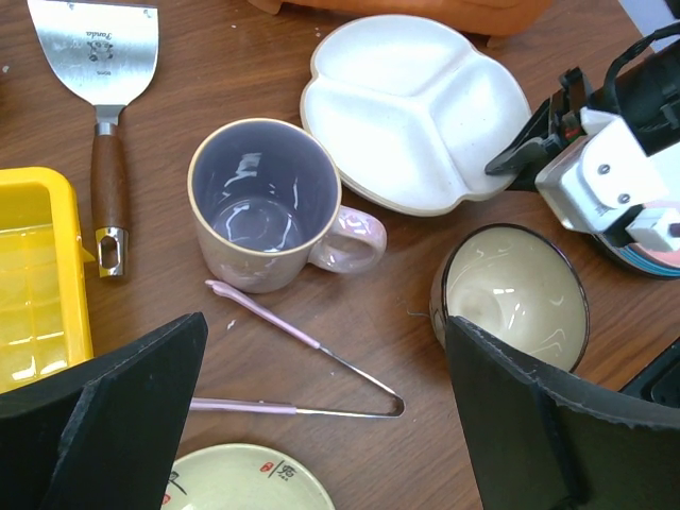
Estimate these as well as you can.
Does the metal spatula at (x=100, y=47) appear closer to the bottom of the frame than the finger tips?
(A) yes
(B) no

B

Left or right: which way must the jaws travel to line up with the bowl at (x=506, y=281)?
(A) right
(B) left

A

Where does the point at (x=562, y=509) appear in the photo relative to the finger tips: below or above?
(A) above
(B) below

B

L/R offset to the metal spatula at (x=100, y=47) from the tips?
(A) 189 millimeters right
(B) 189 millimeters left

B

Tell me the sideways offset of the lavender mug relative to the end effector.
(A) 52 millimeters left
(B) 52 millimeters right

A

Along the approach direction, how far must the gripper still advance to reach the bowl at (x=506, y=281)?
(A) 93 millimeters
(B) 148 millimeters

B

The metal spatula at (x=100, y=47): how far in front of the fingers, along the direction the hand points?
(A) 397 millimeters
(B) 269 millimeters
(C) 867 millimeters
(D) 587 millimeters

B

